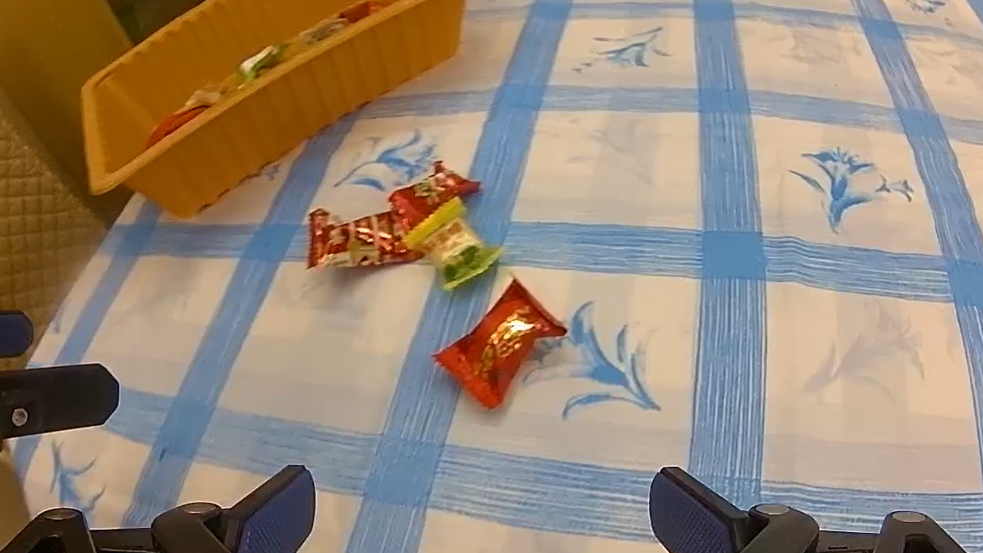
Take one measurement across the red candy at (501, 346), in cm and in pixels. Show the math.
Actual size ≈ 4.5 cm
Edge pixels: (460, 387), (542, 306)
Apparent size = √((542 - 460)² + (387 - 306)²) = 115 px
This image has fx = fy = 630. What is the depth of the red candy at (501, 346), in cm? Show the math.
Distance from the camera = focal length · actual size / apparent size = 630 · 4.5 / 115 = 24.7 cm
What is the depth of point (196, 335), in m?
0.304
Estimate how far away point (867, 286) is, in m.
0.233
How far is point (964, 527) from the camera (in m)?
0.169
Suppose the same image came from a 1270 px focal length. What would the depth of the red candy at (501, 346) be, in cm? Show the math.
Distance from the camera = focal length · actual size / apparent size = 1270 · 4.5 / 115 = 49.7 cm
